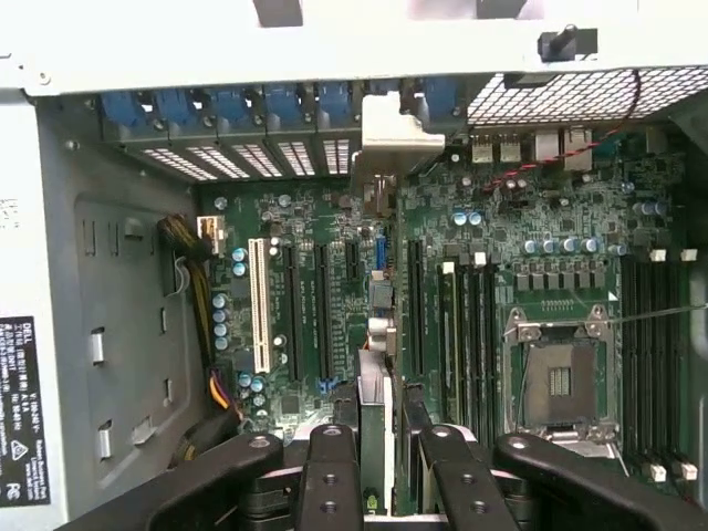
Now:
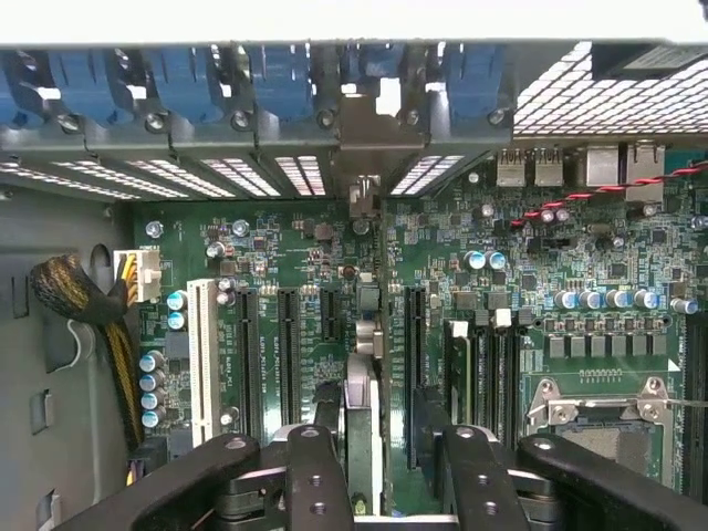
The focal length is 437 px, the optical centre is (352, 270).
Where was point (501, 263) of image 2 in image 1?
[478, 220]
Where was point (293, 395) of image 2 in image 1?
[327, 324]
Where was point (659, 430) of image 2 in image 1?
[603, 345]
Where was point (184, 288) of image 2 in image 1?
[244, 245]
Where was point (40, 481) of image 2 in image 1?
[162, 368]
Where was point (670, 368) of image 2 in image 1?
[610, 298]
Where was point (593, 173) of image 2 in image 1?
[540, 151]
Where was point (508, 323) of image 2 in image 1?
[483, 263]
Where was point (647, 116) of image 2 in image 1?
[569, 108]
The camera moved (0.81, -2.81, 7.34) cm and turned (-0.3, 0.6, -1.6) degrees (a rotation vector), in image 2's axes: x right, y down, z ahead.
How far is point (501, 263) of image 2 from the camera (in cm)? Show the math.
In image 1: (478, 220)
Lens distortion: small
Corrected for the turn = (478, 220) rotated by (0.3, -0.6, 1.6) degrees = (475, 221)
Shift in y = 221 - 263 = -42 px
Pixels from centre = 221 - 270 = -49 px
Depth = (focal length * move down - pixels from centre * move ahead) / shift = (437 * (-2.81) - (-49) * 7.34) / (-42) = (-1227.97 - (-359.66)) / (-42) = -868.31 / (-42) = 20.7 cm
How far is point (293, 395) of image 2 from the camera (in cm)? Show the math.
In image 1: (327, 324)
Lens distortion: small
Corrected for the turn = (327, 324) rotated by (0.3, -0.6, 1.6) degrees = (321, 321)
Shift in y = 321 - 395 = -74 px
Pixels from centre = 321 - 270 = 51 px
Depth = (focal length * move down - pixels from centre * move ahead) / shift = (437 * (-2.81) - 51 * 7.34) / (-74) = (-1227.97 - 374.34) / (-74) = -1602.31 / (-74) = 21.7 cm
